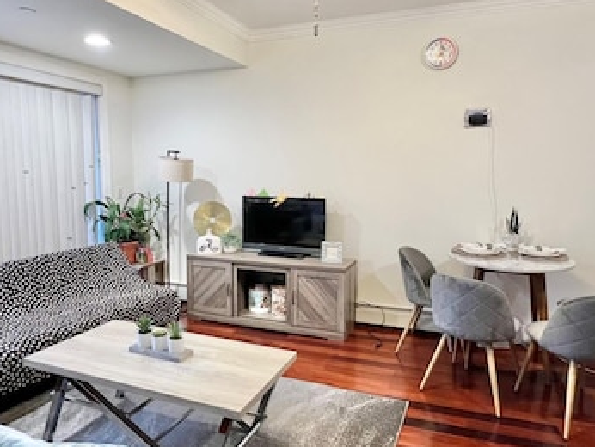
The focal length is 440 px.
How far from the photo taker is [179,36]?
318 cm

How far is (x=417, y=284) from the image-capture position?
3.16 metres

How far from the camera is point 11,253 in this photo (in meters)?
3.63

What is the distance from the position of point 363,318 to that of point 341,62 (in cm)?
225

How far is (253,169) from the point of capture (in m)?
4.22

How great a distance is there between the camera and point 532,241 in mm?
3399

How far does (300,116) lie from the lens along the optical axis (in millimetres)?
3988

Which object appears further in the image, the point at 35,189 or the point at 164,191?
the point at 164,191

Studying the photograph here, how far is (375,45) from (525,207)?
1768 millimetres

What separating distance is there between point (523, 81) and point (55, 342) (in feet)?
11.9

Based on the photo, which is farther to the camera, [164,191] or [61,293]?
[164,191]

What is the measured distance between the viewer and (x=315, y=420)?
243cm

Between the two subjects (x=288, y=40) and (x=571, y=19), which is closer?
(x=571, y=19)

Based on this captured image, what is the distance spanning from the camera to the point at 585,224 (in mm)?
3267

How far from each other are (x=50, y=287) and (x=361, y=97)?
2.79 meters

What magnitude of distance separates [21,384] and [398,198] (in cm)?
288

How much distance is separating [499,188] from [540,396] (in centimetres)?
152

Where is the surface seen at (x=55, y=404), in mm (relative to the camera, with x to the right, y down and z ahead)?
(-1133, 847, 2098)

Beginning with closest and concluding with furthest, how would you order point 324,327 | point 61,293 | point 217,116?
point 61,293, point 324,327, point 217,116

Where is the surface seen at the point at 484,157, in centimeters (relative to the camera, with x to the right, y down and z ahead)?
(146, -52, 346)

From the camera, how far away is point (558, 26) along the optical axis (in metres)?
3.19

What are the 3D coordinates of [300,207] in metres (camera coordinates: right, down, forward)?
(0.02, -0.15, 3.86)

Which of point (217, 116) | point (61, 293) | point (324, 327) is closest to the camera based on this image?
point (61, 293)
